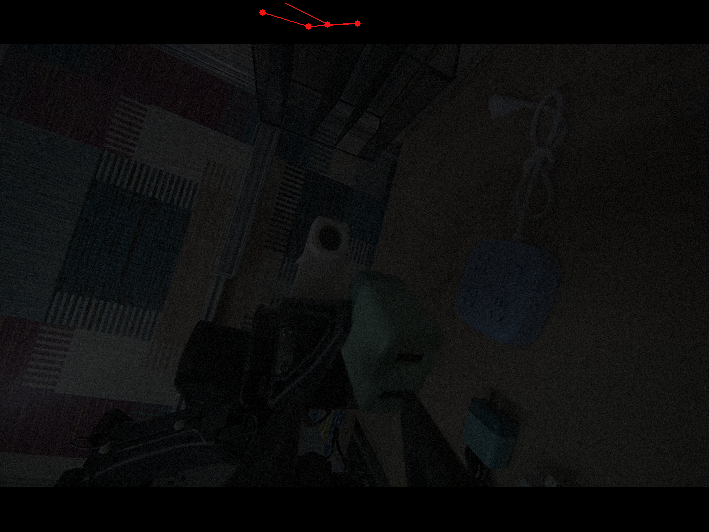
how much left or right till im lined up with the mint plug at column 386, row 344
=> Right 1.2 cm
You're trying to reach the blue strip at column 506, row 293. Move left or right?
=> Right
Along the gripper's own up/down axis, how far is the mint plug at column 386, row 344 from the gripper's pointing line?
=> Up 2.5 cm
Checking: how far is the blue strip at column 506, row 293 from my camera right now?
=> About 25.7 cm
